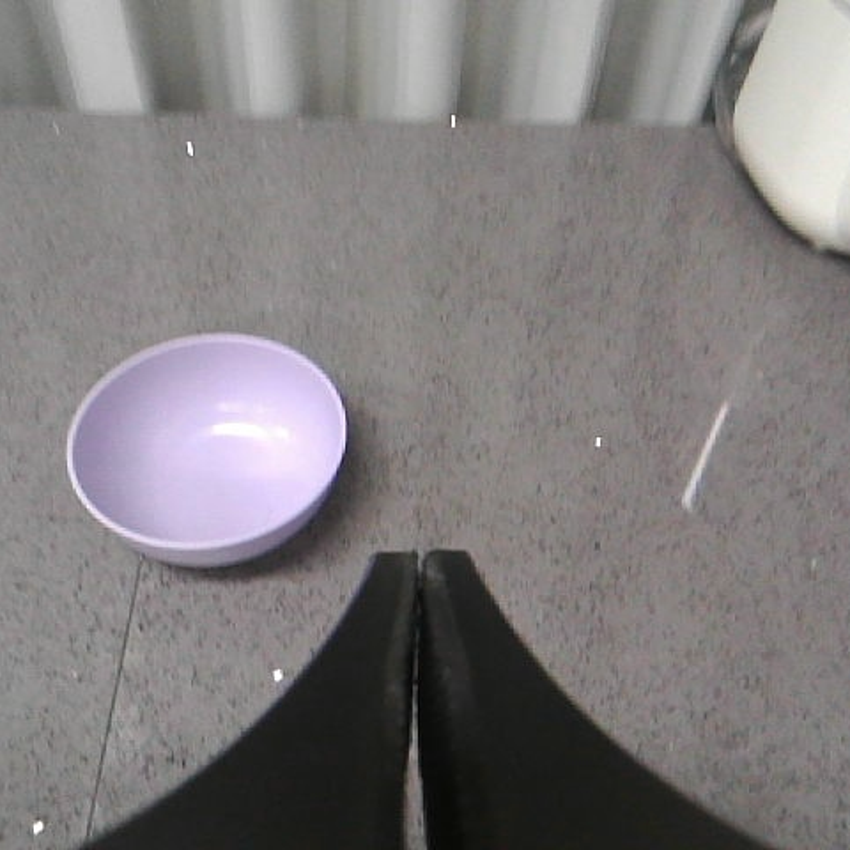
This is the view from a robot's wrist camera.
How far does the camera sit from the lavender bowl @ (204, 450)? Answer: Close to 481 millimeters.
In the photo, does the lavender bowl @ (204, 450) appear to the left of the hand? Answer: Yes
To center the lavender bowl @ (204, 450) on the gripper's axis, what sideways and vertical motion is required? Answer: You'd move 115 millimeters to the left and 130 millimeters down.
